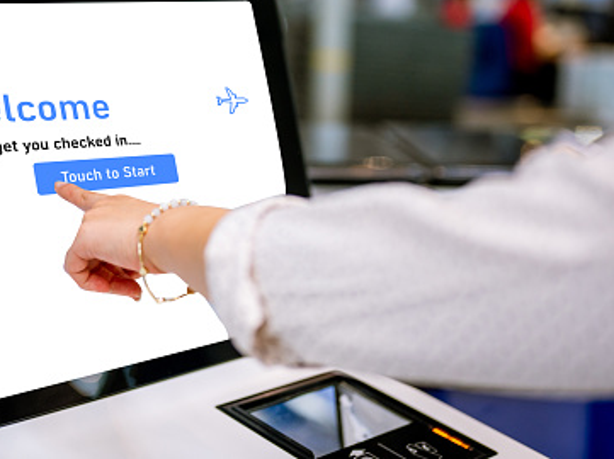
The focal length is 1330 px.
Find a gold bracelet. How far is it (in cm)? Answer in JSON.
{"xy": [142, 243], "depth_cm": 100.0}
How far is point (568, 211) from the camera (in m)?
0.819
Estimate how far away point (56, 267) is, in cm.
109.0
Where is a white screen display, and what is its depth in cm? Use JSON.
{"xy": [84, 135], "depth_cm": 111.6}
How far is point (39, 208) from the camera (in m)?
1.085
